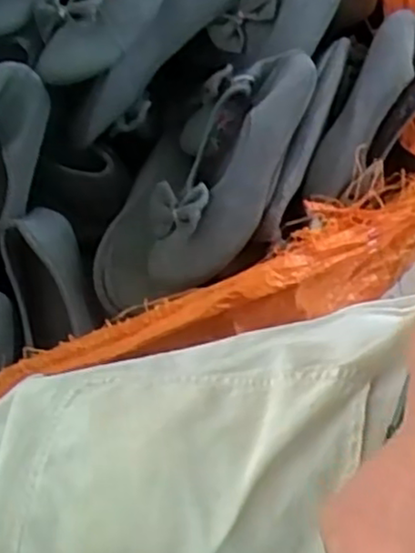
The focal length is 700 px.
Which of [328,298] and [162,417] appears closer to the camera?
[162,417]

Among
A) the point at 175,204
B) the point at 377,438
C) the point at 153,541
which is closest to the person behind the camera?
the point at 153,541

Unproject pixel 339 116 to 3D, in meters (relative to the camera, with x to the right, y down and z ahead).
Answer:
(0.121, -0.148, 0.658)

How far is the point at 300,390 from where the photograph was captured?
0.337 meters

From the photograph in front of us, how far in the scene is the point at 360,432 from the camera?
333mm

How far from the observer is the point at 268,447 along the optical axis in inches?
12.72

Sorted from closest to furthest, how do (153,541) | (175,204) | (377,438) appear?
(153,541)
(377,438)
(175,204)

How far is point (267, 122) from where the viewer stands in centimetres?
61.0

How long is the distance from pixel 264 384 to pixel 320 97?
0.383m

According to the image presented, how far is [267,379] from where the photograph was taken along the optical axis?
35.2 cm

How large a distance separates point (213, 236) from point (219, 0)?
28.8 cm

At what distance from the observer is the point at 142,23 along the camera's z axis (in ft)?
2.221

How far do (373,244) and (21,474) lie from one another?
1.193 ft

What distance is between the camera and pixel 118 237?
0.667m

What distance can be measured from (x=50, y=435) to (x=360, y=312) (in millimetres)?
181

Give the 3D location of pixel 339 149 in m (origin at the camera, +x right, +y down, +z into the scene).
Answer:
(0.120, -0.117, 0.654)

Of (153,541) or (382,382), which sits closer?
(153,541)

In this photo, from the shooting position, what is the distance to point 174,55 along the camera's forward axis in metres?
0.730

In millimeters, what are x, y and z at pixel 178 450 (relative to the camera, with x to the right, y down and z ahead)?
(-13, 77, 316)

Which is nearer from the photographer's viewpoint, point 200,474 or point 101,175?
point 200,474

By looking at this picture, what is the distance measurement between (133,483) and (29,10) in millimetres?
536

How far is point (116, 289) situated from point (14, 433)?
0.335 metres

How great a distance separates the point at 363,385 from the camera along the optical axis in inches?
13.47
